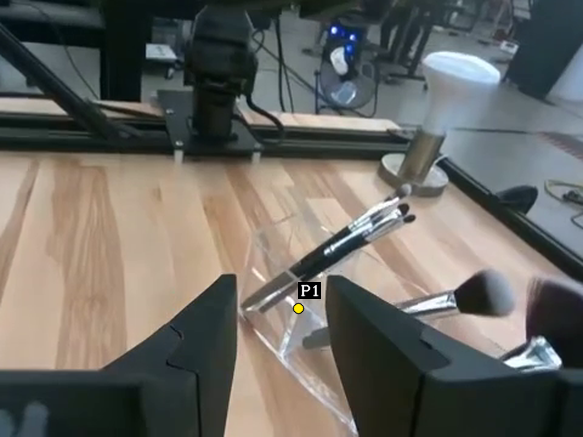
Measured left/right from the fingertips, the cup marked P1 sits 32 millimeters to the right.
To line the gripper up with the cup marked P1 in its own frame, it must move 119 millimeters down.
